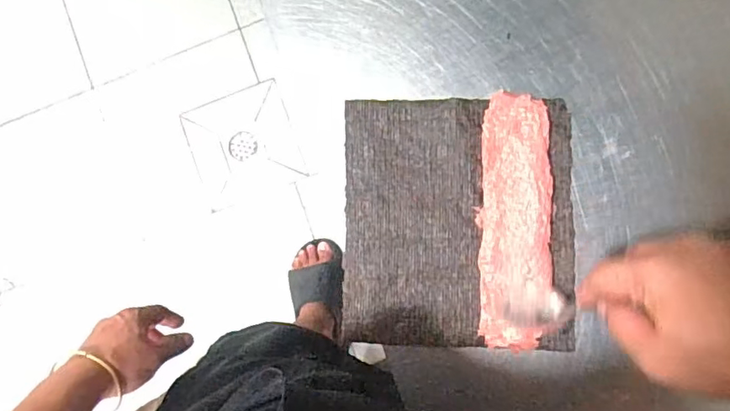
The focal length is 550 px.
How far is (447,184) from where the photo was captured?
0.453 metres

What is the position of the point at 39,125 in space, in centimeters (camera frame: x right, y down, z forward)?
(-83.4, -20.4, 141.2)

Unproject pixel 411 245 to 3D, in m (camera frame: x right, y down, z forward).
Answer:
(0.038, 0.033, 0.452)

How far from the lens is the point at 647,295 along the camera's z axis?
31.8cm

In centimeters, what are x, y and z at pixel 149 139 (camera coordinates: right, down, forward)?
(-53.3, -16.3, 135.9)

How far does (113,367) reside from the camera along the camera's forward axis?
1.646 feet

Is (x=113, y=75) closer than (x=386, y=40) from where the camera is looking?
No

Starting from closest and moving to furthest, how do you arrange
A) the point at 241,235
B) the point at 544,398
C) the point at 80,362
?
1. the point at 544,398
2. the point at 80,362
3. the point at 241,235

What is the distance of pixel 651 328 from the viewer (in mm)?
317

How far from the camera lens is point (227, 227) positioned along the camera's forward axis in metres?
1.338

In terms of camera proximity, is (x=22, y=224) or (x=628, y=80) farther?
(x=22, y=224)

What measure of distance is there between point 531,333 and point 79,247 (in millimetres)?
1302

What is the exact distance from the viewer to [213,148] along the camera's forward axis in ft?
4.393

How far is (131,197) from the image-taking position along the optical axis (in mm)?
1394

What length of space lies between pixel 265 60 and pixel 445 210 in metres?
0.946

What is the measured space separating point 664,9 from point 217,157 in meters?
1.075

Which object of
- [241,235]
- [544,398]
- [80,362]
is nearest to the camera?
[544,398]

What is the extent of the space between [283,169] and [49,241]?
2.108 ft

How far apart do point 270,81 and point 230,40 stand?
5.12 inches

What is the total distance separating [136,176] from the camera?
4.541ft

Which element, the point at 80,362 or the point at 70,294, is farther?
the point at 70,294

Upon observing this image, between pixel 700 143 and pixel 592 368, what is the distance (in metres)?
0.195

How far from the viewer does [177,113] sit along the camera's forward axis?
133.0cm
